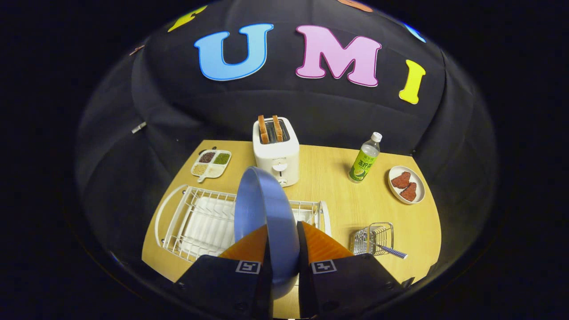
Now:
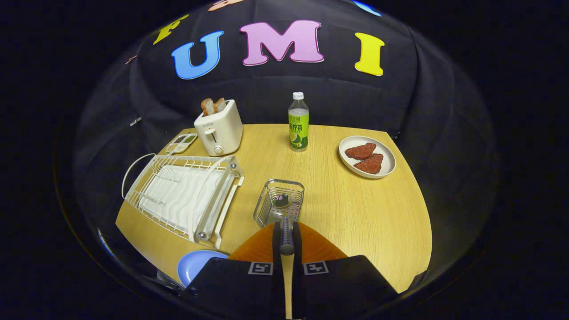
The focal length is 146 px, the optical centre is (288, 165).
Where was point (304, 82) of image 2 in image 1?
[354, 105]
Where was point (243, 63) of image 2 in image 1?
[297, 73]
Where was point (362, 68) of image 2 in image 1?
[404, 96]
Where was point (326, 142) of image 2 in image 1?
[374, 172]
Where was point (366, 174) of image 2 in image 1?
[409, 203]
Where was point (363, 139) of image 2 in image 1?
[401, 169]
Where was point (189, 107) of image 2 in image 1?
[211, 114]
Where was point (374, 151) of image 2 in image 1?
[410, 179]
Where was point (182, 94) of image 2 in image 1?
[204, 98]
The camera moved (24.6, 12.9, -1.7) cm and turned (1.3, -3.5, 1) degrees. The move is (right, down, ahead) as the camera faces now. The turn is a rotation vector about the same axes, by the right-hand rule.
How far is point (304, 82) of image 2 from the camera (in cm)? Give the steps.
Match in image 1: (354, 105)
Lens distortion: too large to triangulate
Estimated depth ≈ 54.6 cm
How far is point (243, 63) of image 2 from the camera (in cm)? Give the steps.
Match in image 1: (297, 73)
Lens distortion: too large to triangulate
Estimated depth ≈ 46.9 cm
